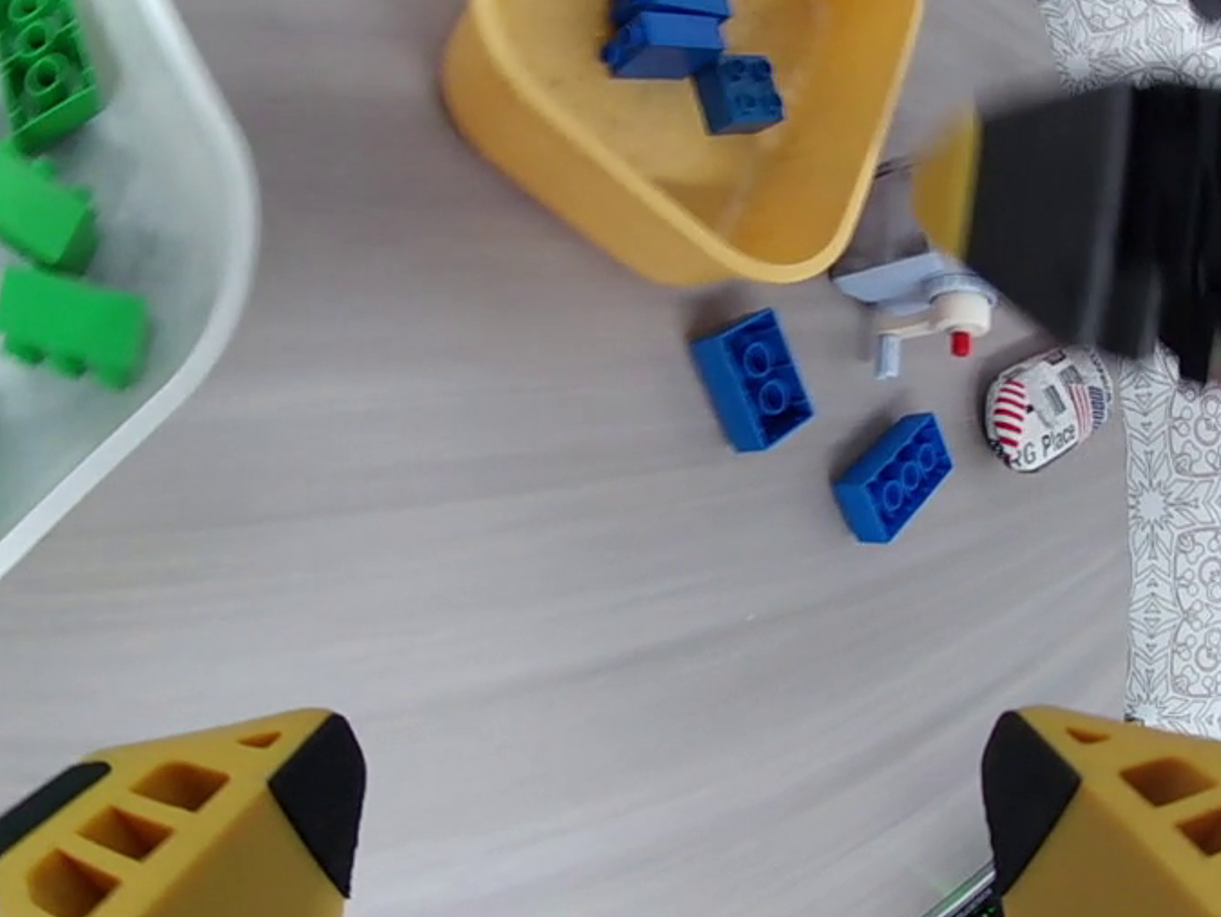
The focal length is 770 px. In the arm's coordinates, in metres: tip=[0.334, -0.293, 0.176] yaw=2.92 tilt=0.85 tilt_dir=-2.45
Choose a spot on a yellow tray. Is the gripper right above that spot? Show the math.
Yellow tray: at (591, 189)
Spot straight below the gripper: (357, 626)
Offset right in the picture ≈ 0.053 m
Offset up in the picture ≈ 0.138 m
Picture right, in the arm's axes = (cos(yaw), sin(yaw)) = (cos(2.92), sin(2.92)) = (-0.976, 0.220)
Picture up, in the arm's axes = (-sin(yaw), cos(yaw)) = (-0.220, -0.976)
Move = offset right × picture right + offset up × picture up = 0.053 × (-0.976, 0.220) + 0.138 × (-0.220, -0.976) = (-0.082, -0.123) m
Target = tip + move = (0.334, -0.293) + (-0.082, -0.123) = (0.252, -0.416) m
Length of the move = √((-0.082)² + (-0.123)²) = 0.148 m
Lined up (within 0.02 m)? 0.148 ≥ 0.02, so no
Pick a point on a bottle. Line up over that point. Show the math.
Bottle: at (915, 298)
Spot straight below the gripper: (357, 626)
Offset right in the picture ≈ 0.219 m
Offset up in the picture ≈ 0.133 m
Picture right, in the arm's axes = (cos(yaw), sin(yaw)) = (cos(2.92), sin(2.92)) = (-0.976, 0.220)
Picture up, in the arm's axes = (-sin(yaw), cos(yaw)) = (-0.220, -0.976)
Move = offset right × picture right + offset up × picture up = 0.219 × (-0.976, 0.220) + 0.133 × (-0.220, -0.976) = (-0.243, -0.082) m
Target = tip + move = (0.334, -0.293) + (-0.243, -0.082) = (0.091, -0.375) m
Length of the move = √((-0.243)² + (-0.082)²) = 0.256 m
Lined up already (within 0.02 m)? 0.256 ≥ 0.02, so no
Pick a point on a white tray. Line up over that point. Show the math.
White tray: at (156, 234)
Spot straight below the gripper: (357, 626)
Offset right in the picture ≈ -0.077 m
Offset up in the picture ≈ 0.116 m
Picture right, in the arm's axes = (cos(yaw), sin(yaw)) = (cos(2.92), sin(2.92)) = (-0.976, 0.220)
Picture up, in the arm's axes = (-sin(yaw), cos(yaw)) = (-0.220, -0.976)
Move = offset right × picture right + offset up × picture up = -0.077 × (-0.976, 0.220) + 0.116 × (-0.220, -0.976) = (0.050, -0.130) m
Target = tip + move = (0.334, -0.293) + (0.050, -0.130) = (0.384, -0.423) m
Length of the move = √(0.050² + (-0.130)²) = 0.139 m
Lined up already (within 0.02 m)? 0.139 ≥ 0.02, so no
